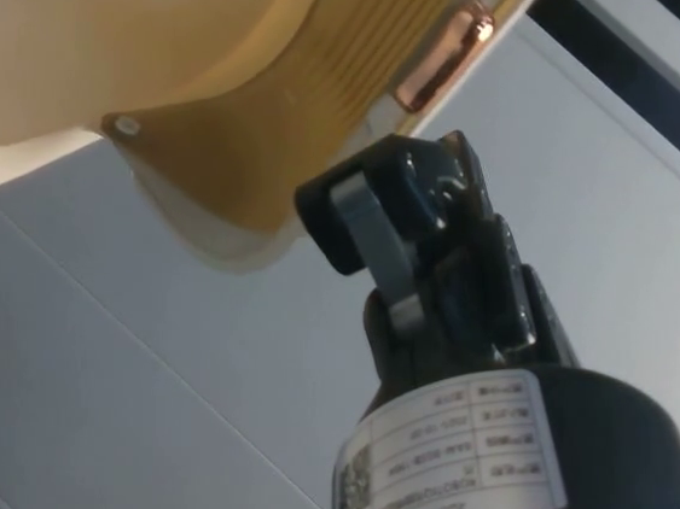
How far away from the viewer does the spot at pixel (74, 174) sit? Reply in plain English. The range from the camera to the spot at pixel (74, 174) is 4.3 feet.
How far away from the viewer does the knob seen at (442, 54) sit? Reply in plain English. The range from the camera to the knob seen at (442, 54) is 0.9 feet.
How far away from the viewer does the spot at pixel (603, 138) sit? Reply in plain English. The range from the camera to the spot at pixel (603, 138) is 4.1 feet.
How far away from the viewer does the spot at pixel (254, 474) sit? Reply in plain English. The range from the camera to the spot at pixel (254, 474) is 4.3 feet.
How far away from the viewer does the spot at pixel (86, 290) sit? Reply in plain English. The range from the camera to the spot at pixel (86, 290) is 4.4 feet.
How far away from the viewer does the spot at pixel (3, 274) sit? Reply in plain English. The range from the camera to the spot at pixel (3, 274) is 4.4 feet.
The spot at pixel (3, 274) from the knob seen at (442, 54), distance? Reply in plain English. The distance of the spot at pixel (3, 274) from the knob seen at (442, 54) is about 4.1 feet.
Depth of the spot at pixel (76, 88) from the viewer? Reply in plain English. Along the camera's viewing axis, the spot at pixel (76, 88) is 1.2 feet out.
